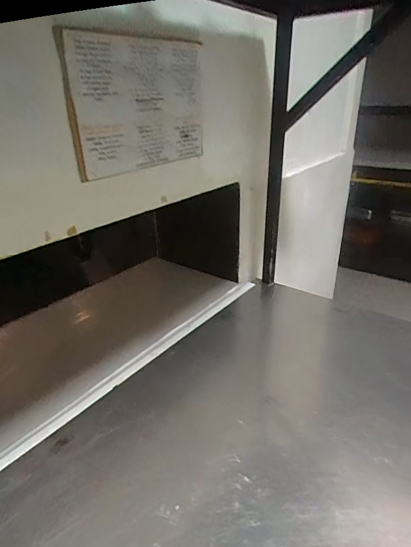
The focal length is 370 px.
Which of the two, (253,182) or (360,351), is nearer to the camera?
(360,351)

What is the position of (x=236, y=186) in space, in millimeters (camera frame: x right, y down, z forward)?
(71, -199, 850)

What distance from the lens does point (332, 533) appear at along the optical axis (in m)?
0.409

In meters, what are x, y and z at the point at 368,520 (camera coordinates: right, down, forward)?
(0.185, 0.280, 0.420)

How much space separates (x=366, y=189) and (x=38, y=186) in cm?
252.6

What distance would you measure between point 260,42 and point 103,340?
2.595 feet

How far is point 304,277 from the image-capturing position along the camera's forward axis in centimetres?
153.5

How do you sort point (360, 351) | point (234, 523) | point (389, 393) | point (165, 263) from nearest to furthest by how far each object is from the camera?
point (234, 523) → point (389, 393) → point (360, 351) → point (165, 263)

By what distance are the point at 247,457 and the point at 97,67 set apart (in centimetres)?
56.4

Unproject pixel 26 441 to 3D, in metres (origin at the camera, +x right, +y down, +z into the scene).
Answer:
(-0.261, 0.246, 0.541)

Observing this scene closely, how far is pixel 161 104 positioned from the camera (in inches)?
23.95

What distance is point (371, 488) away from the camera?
17.89 inches

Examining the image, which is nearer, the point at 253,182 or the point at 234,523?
the point at 234,523

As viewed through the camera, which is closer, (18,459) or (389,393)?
(18,459)

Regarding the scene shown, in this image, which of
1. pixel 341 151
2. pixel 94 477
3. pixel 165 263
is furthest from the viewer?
pixel 341 151

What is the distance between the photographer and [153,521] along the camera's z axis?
42.3 centimetres

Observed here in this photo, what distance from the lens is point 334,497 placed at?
0.445 m

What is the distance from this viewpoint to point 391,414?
1.858 ft

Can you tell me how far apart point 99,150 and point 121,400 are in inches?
15.30

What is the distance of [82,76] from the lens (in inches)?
19.32

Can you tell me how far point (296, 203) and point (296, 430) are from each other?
84.7 centimetres

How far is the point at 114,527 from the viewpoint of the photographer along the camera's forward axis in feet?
1.371

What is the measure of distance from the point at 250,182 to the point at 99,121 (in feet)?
1.500
